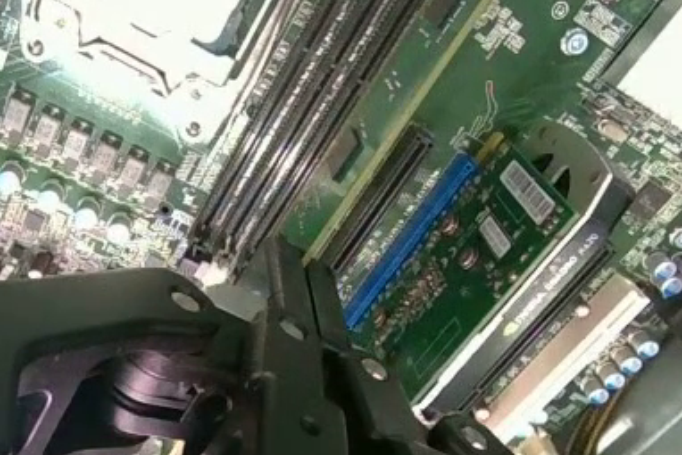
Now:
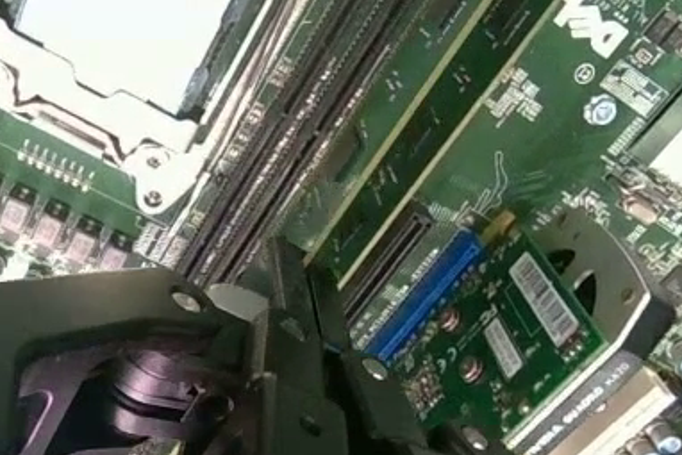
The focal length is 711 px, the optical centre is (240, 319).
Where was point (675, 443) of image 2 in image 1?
[653, 347]
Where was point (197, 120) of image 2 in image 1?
[233, 56]
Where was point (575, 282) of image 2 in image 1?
[554, 177]
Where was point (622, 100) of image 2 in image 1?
[592, 33]
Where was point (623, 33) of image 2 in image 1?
out of view
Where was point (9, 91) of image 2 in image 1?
[74, 34]
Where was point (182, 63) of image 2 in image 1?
[221, 6]
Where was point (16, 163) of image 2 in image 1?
[77, 99]
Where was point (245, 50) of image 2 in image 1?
out of view
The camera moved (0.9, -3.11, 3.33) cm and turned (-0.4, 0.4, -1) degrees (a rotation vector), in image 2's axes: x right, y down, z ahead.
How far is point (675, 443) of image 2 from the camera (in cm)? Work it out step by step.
In image 1: (653, 347)
Lens distortion: small
Without the rotation = (653, 347) rotated by (0.4, -0.4, 1) degrees = (646, 349)
Disparity in y = 349 - 443 = -94 px
Pixels from centre = 349 - 319 = 30 px
Depth = (focal length * move down - pixels from centre * move ahead) / disparity = (711 * (-3.11) - 30 * 3.33) / (-94) = (-2211.21 - 99.9) / (-94) = -2311.11 / (-94) = 24.6 cm
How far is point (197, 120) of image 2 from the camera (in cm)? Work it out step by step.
In image 1: (233, 56)
Lens distortion: small
Without the rotation = (233, 56) rotated by (0.4, -0.4, 1) degrees = (233, 50)
Disparity in y = 50 - 120 = -70 px
Pixels from centre = 50 - 319 = -269 px
Depth = (focal length * move down - pixels from centre * move ahead) / disparity = (711 * (-3.11) - (-269) * 3.33) / (-70) = (-2211.21 - (-895.77)) / (-70) = -1315.44 / (-70) = 18.8 cm
